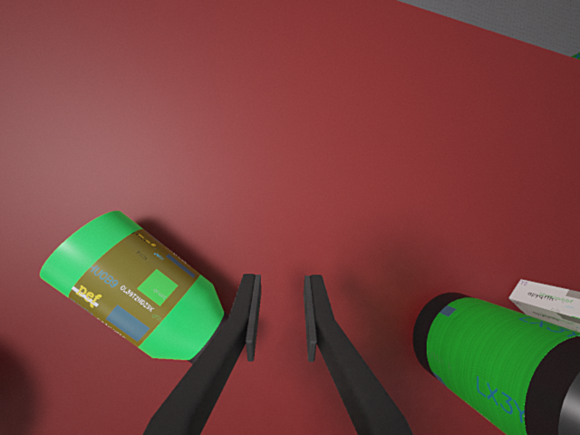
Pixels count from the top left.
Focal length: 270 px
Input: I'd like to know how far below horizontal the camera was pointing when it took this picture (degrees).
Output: 79 deg
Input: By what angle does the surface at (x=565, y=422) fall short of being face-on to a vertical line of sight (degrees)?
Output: 53 deg
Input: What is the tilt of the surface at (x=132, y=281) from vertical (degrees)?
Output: 72 deg
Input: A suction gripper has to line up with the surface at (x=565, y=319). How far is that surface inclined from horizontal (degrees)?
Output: 89 deg
